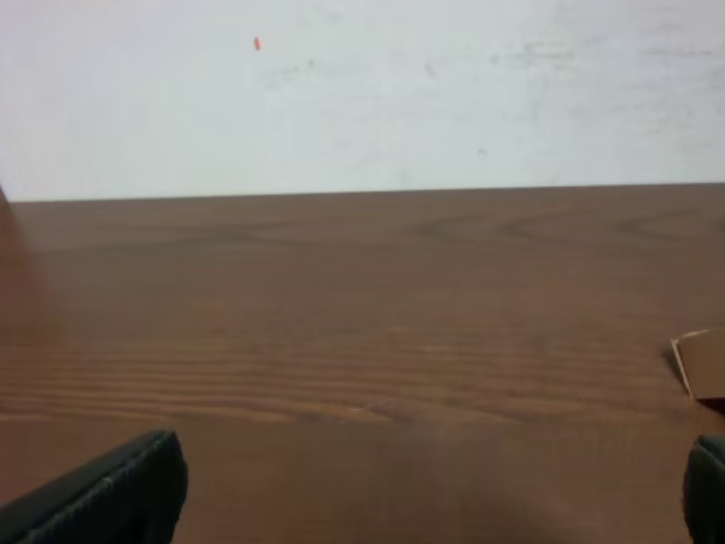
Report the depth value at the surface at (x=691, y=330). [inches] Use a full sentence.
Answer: The distance from the camera to the surface at (x=691, y=330) is 13.9in.
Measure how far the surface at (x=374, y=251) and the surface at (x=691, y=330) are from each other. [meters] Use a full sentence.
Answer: The distance from the surface at (x=374, y=251) to the surface at (x=691, y=330) is 0.273m.
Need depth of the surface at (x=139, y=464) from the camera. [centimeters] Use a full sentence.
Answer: In this image, the depth of the surface at (x=139, y=464) is roughly 8.8cm.
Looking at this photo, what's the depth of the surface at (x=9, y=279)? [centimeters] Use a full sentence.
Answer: The camera sees the surface at (x=9, y=279) at a depth of 53.5cm.
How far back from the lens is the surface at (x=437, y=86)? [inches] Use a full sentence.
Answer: Seen from the camera, the surface at (x=437, y=86) lies at a depth of 21.2in.
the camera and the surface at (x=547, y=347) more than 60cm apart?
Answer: No
